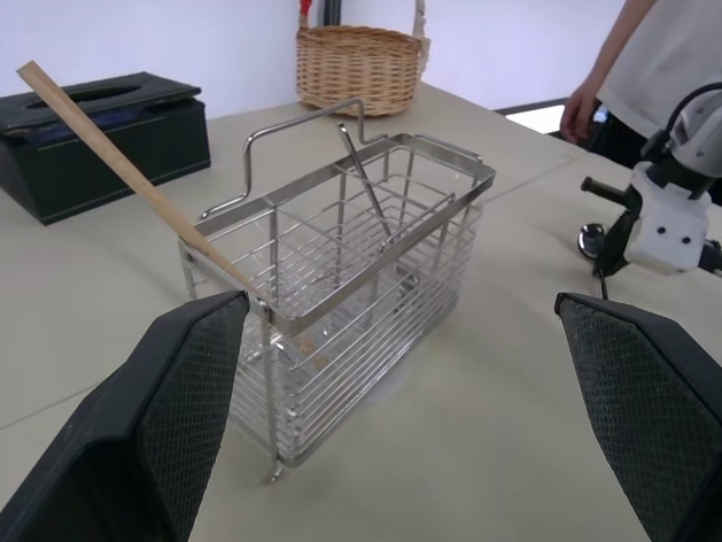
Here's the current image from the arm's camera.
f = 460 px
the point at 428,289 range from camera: 31 centimetres
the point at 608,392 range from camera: 8 centimetres
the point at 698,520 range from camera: 6 centimetres
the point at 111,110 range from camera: 44 centimetres
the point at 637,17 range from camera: 80 centimetres
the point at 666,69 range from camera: 78 centimetres
